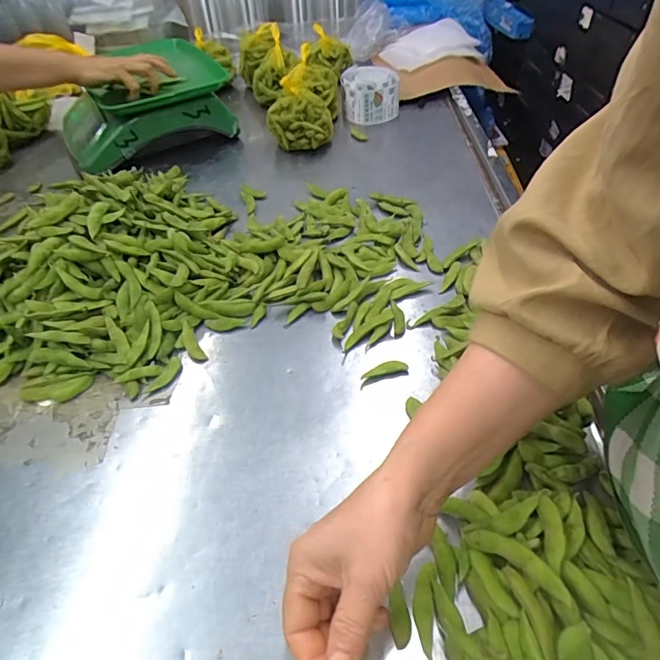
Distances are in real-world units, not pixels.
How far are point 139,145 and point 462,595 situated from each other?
0.79 meters

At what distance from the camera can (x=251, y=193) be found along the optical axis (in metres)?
0.75

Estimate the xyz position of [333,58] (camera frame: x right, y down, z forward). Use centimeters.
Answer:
(0.6, -56.6, 100.6)

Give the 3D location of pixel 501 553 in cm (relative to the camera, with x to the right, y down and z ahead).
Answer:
(11.7, 15.3, 33.1)

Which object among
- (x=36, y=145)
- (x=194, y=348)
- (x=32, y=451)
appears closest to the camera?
(x=32, y=451)

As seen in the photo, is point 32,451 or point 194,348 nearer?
point 32,451

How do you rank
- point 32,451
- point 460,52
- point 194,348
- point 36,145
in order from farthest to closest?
point 460,52
point 36,145
point 194,348
point 32,451

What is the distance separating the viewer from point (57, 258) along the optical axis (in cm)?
52.1

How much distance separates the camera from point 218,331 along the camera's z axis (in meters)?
0.55

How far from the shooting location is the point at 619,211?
0.25m

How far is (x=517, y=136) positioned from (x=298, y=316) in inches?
37.36

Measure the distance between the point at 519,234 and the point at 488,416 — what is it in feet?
0.38

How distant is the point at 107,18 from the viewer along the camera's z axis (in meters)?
0.99

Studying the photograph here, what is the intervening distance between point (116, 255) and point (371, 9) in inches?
34.30

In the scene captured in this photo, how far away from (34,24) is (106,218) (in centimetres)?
79.5

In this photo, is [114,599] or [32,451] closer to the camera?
[114,599]

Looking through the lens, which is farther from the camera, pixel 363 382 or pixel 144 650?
pixel 363 382

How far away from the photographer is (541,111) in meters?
1.12

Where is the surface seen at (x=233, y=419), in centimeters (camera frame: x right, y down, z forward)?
(-9.3, 8.6, 46.4)

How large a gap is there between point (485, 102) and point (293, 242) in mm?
898

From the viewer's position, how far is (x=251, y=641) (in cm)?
33.4

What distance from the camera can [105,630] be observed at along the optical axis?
343 millimetres

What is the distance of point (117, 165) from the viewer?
812mm
